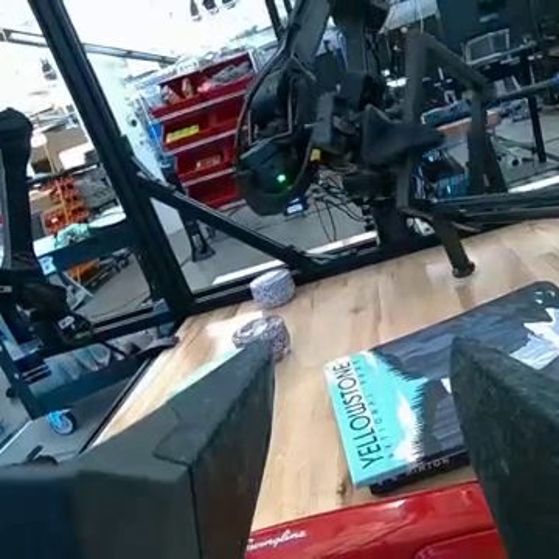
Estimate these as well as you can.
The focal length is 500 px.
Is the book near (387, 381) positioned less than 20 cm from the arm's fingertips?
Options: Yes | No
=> No
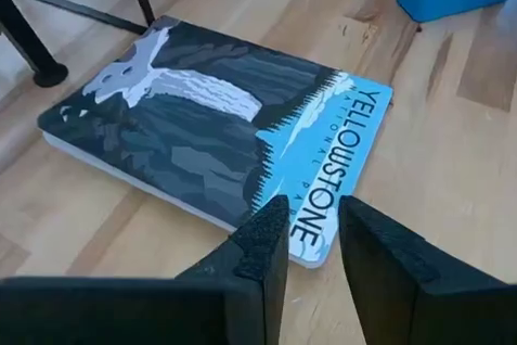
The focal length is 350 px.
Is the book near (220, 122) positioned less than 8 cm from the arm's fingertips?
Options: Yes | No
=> No
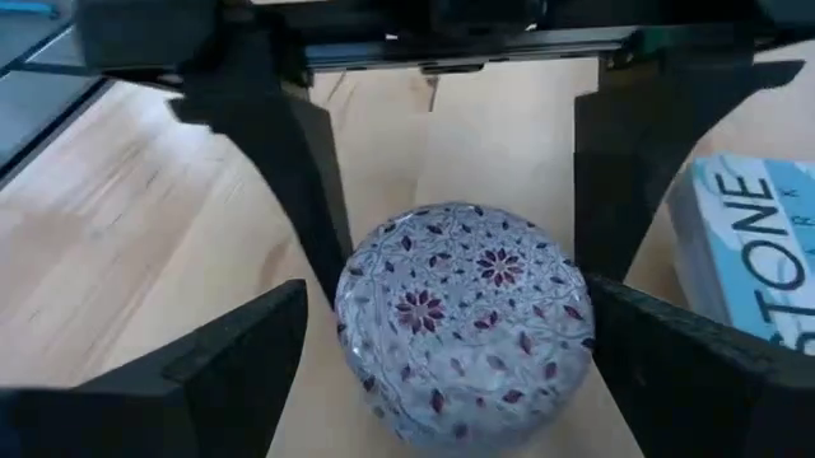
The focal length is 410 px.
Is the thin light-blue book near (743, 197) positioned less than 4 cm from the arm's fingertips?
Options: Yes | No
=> No
